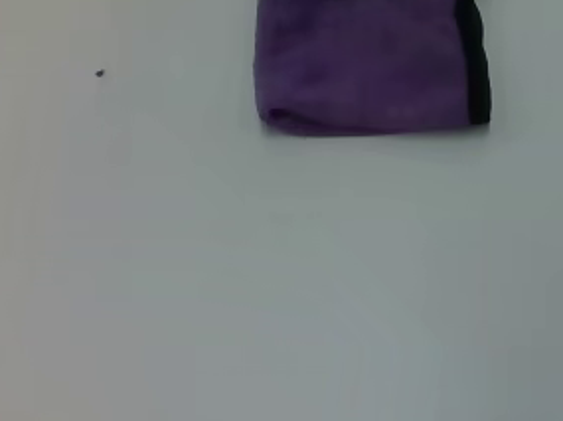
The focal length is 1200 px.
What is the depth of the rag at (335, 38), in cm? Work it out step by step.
Physical size ~ 11.2 cm
Opposite edges: (254, 41), (483, 35)
Size in pixels = sqrt((483 - 254)**2 + (41 - 35)**2) = 229 px
Depth = focal length * physical size / size in pixels = 1200 * 11.2 / 229 = 58.7 cm
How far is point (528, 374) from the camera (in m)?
0.511
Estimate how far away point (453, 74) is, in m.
0.577
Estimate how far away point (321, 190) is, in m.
0.558
